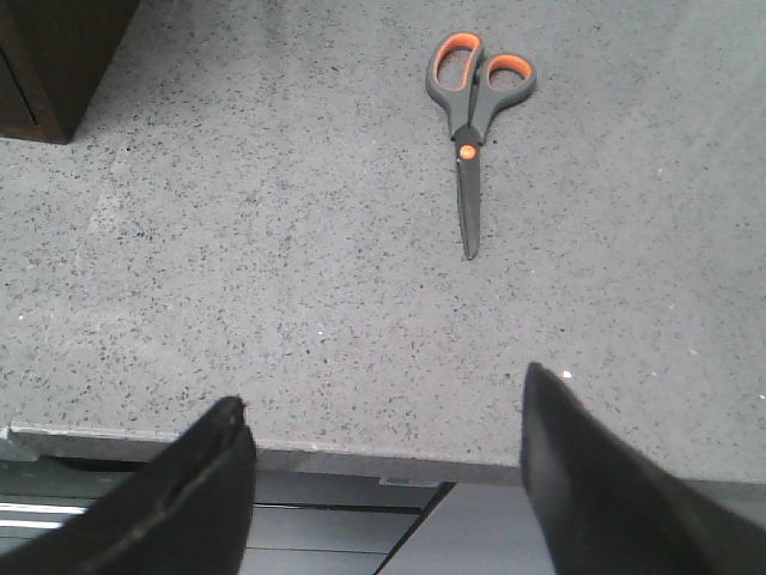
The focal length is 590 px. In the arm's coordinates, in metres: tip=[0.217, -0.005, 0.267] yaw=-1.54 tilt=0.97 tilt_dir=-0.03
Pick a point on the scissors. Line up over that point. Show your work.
Scissors: pixel (472, 104)
Where the gripper would land: (358, 571)
Offset right in the image ≈ 0.073 m
Offset up in the image ≈ 0.289 m
Image right, in the arm's axes = (cos(yaw), sin(yaw)) = (cos(-1.54), sin(-1.54)) = (0.031, -1.000)
Image up, in the arm's axes = (-sin(yaw), cos(yaw)) = (1.000, 0.031)
Move = offset right × image right + offset up × image up = 0.073 × (0.031, -1.000) + 0.289 × (1.000, 0.031) = (0.291, -0.064) m
Target = tip + move = (0.217, -0.005) + (0.291, -0.064) = (0.508, -0.069) m
Length of the move = √(0.291² + (-0.064)²) = 0.298 m
Lined up before the move (within 0.02 m)? 0.298 ≥ 0.02, so no
